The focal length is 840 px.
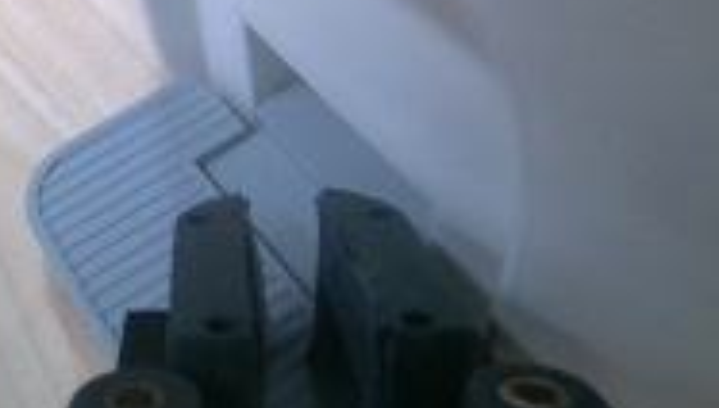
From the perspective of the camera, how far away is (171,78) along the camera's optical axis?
0.158 meters

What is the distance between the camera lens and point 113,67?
0.162m

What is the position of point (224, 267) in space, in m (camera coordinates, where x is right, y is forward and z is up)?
(-0.014, 0.087, -0.007)

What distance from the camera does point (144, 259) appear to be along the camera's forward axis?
117 mm

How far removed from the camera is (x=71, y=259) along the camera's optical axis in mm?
117

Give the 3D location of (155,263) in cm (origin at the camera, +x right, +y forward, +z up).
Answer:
(-2.9, 11.6, -0.8)

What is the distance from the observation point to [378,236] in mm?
96

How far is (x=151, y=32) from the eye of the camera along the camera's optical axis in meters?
0.152

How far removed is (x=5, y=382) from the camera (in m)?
0.122

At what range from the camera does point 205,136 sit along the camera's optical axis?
0.459ft

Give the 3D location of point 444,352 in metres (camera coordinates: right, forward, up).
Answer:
(0.007, 0.080, -0.014)

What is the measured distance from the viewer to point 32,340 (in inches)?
4.87

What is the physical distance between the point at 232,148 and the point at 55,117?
41mm
